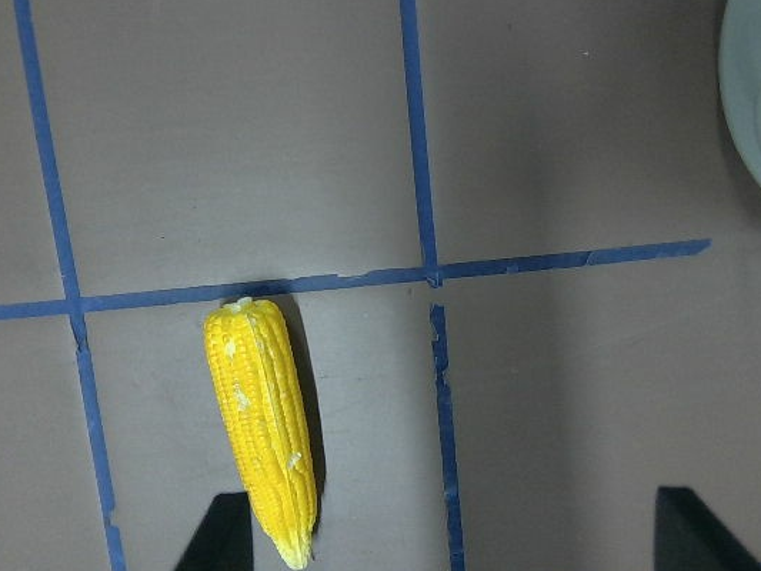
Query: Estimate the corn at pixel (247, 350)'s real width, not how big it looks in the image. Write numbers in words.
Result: Two inches
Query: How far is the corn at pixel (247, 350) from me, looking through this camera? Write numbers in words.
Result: Sixteen inches
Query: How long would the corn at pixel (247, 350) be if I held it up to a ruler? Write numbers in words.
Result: Seven inches
